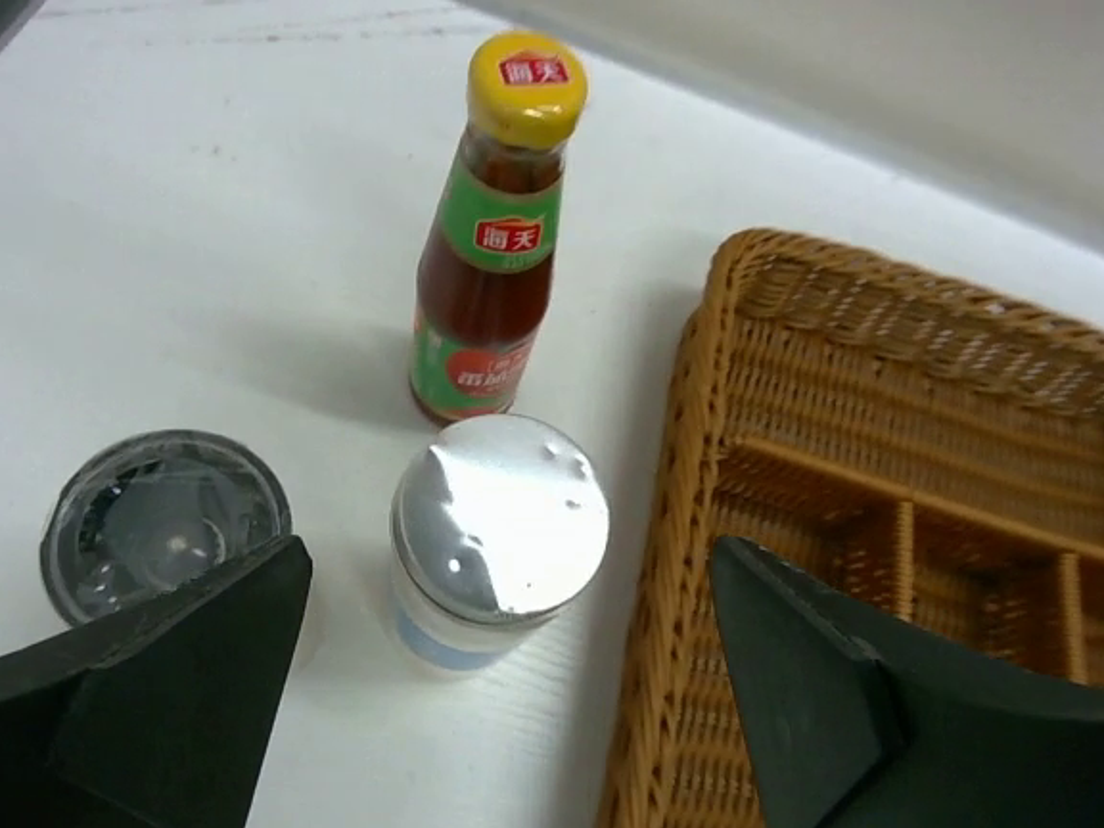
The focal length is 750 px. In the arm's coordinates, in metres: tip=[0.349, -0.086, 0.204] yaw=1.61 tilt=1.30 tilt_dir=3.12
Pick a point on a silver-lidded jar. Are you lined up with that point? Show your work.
Silver-lidded jar: pixel (499, 508)
Where the gripper would land, going straight down: (471, 607)
Error right in the picture ≈ 0.006 m
Error up in the picture ≈ 0.026 m
Picture right, in the arm's axes = (cos(yaw), sin(yaw)) = (cos(1.61), sin(1.61)) = (-0.039, 0.999)
Picture up, in the arm's axes = (-sin(yaw), cos(yaw)) = (-0.999, -0.039)
Move = error right * picture right + error up * picture up = 0.006 * (-0.039, 0.999) + 0.026 * (-0.999, -0.039) = (-0.026, 0.005) m
Target = tip + move = (0.349, -0.086) + (-0.026, 0.005) = (0.323, -0.081) m
Distance to move = sqrt((-0.026)^2 + 0.005^2) = 0.026 m
Lined up (within 0.02 m)? 0.026 >= 0.02, so no
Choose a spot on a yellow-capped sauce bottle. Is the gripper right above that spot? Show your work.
Yellow-capped sauce bottle: pixel (487, 259)
Where the gripper would land, going straight down: (471, 607)
Error right in the picture ≈ 0.004 m
Error up in the picture ≈ 0.119 m
Picture right, in the arm's axes = (cos(yaw), sin(yaw)) = (cos(1.61), sin(1.61)) = (-0.039, 0.999)
Picture up, in the arm's axes = (-sin(yaw), cos(yaw)) = (-0.999, -0.039)
Move = error right * picture right + error up * picture up = 0.004 * (-0.039, 0.999) + 0.119 * (-0.999, -0.039) = (-0.119, -0.001) m
Target = tip + move = (0.349, -0.086) + (-0.119, -0.001) = (0.230, -0.087) m
Distance to move = sqrt((-0.119)^2 + (-0.001)^2) = 0.119 m
Lined up (within 0.02 m)? 0.119 >= 0.02, so no
